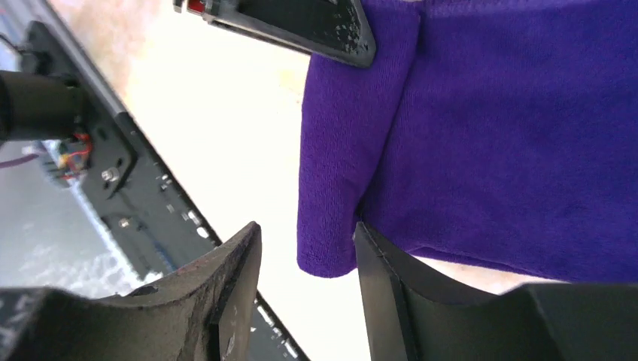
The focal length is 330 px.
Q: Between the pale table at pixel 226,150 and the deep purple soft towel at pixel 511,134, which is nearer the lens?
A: the deep purple soft towel
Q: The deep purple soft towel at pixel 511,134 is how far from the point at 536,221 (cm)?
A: around 4.6 cm
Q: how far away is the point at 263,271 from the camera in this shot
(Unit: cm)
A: around 26.9 cm
